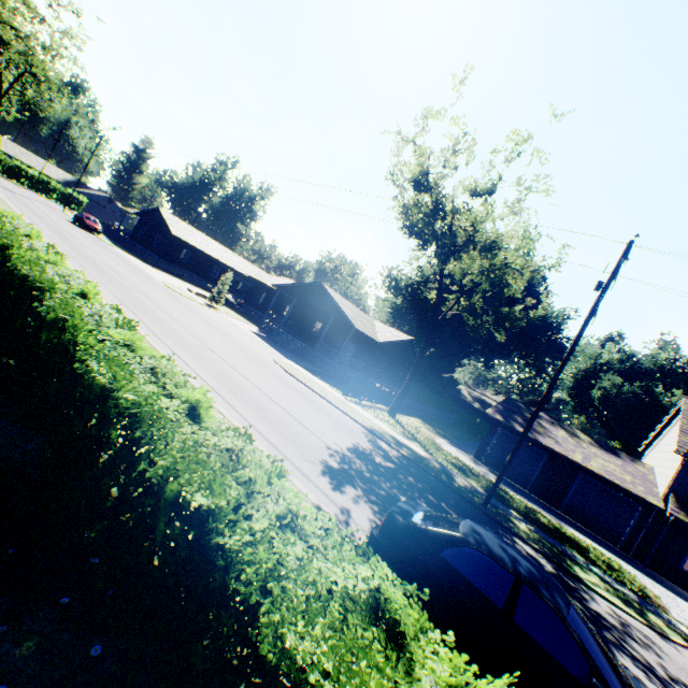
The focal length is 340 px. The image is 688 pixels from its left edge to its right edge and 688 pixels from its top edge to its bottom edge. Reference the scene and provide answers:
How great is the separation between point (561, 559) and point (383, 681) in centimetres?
1406

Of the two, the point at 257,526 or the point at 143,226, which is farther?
the point at 143,226

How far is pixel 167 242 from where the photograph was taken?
42719mm

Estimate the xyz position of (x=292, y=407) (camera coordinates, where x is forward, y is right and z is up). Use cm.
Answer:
(1351, -201, -251)

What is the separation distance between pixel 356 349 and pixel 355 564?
101 ft

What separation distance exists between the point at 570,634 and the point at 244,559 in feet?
15.4

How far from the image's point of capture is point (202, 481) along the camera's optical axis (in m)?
3.15

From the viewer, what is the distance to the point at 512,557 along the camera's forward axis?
5418 millimetres

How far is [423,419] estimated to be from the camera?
33000 millimetres

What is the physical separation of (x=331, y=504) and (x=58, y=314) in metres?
6.32

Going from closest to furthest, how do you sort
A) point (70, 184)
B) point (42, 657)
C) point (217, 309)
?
point (42, 657) → point (217, 309) → point (70, 184)

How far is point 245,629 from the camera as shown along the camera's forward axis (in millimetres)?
2402

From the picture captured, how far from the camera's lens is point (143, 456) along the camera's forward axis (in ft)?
11.2

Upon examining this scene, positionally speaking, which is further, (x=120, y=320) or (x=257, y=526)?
(x=120, y=320)

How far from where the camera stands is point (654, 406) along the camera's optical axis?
44812mm

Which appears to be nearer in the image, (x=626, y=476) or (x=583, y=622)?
(x=583, y=622)

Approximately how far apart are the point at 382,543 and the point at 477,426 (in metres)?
44.6

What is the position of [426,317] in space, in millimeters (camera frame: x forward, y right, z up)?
(46938, 11221, 3594)

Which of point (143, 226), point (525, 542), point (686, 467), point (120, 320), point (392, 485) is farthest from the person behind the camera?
point (143, 226)

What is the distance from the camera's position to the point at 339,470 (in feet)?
32.3

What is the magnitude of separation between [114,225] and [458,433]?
72949 mm

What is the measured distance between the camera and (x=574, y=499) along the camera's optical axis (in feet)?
74.4

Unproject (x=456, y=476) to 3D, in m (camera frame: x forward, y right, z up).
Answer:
(16.42, 5.36, -6.34)
